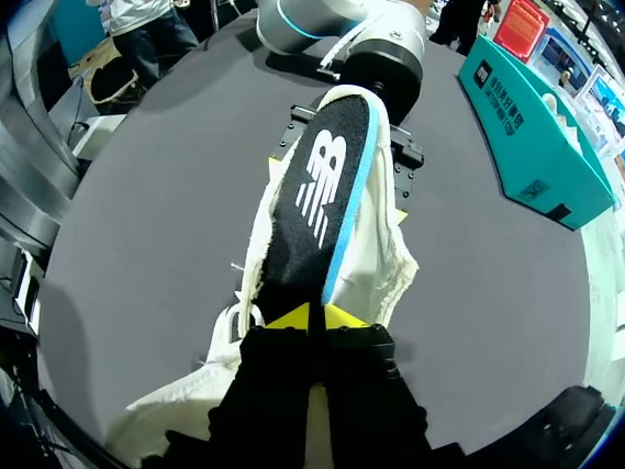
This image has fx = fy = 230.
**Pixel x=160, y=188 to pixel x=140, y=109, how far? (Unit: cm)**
Around 20.1 cm, point to point.

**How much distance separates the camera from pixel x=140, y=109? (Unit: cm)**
It's roughly 26.6 cm from the lens.

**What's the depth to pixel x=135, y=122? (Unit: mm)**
Its depth is about 254 mm.

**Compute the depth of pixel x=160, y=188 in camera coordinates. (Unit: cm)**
21.7 cm.

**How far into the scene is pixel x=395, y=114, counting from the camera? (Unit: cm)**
About 17.6 cm.

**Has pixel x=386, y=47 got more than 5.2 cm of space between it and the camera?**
yes

